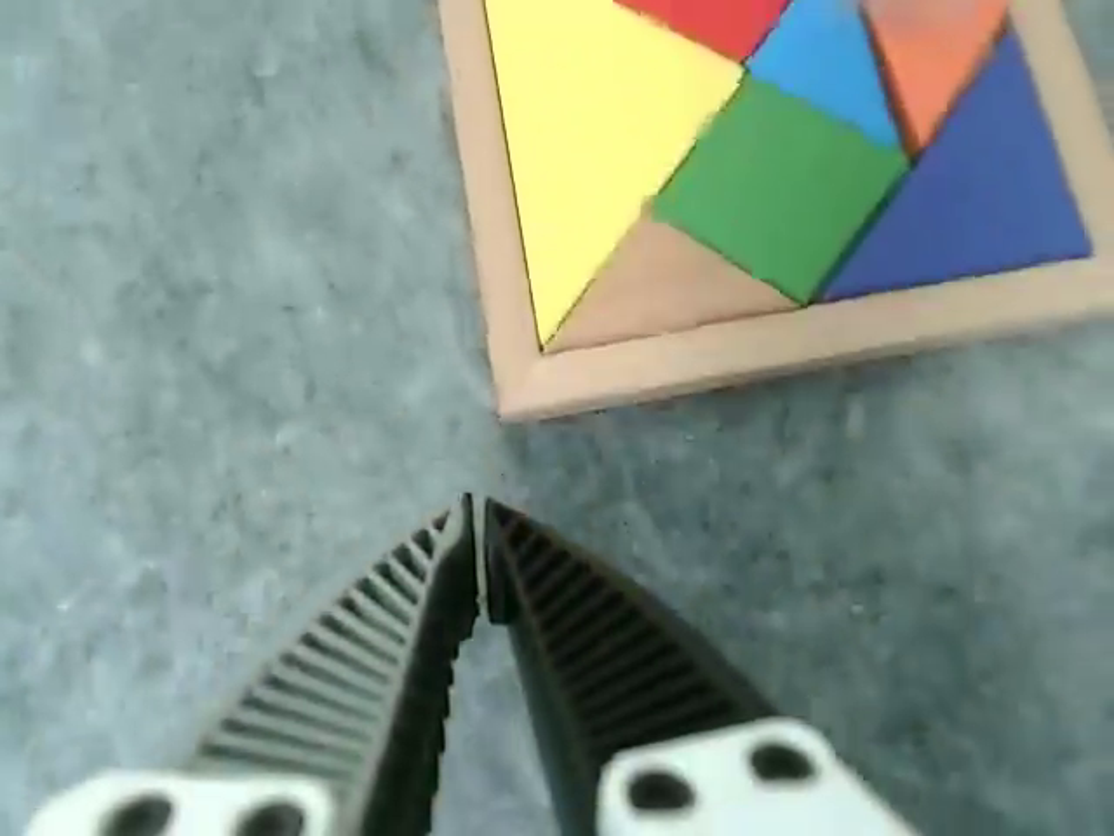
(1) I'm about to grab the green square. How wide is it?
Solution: About 35 mm across.
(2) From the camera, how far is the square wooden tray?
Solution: 147 mm or so.
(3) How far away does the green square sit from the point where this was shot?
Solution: Its depth is about 151 mm.
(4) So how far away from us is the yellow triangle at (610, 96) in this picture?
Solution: 158 mm or so.
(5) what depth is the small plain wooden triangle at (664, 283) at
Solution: Its depth is about 151 mm.
